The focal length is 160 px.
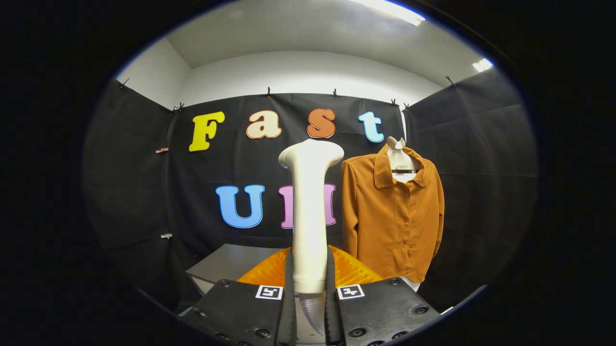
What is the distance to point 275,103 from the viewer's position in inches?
39.38

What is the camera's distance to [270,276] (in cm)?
8.2

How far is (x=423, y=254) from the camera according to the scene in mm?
422

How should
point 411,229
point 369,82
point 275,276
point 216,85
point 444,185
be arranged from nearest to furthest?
1. point 275,276
2. point 411,229
3. point 444,185
4. point 216,85
5. point 369,82

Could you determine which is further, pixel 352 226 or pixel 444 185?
pixel 444 185

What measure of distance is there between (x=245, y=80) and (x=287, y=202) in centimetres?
121.2

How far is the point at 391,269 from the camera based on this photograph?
410 millimetres

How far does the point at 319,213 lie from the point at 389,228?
1.372 ft

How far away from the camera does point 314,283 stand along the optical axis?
89 mm

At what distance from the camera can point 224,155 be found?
0.90 m

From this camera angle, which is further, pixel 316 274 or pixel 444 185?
pixel 444 185

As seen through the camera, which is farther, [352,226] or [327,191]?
[327,191]

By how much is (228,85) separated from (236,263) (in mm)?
1423

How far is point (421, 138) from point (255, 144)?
4.146ft

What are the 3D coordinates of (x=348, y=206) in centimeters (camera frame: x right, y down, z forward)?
(11.4, 9.6, 46.4)

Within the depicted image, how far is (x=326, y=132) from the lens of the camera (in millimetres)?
1046

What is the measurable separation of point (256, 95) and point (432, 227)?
4.525 ft

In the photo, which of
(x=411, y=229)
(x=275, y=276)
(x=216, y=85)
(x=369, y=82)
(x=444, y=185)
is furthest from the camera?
(x=369, y=82)

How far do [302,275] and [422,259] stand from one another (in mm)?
608

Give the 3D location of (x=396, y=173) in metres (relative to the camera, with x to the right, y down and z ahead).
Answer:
(0.292, -0.024, 0.482)

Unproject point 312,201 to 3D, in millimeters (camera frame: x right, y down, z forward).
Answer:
(1, 23, 139)

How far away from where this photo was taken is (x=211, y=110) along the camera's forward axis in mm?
879

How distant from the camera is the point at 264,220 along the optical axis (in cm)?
93.7
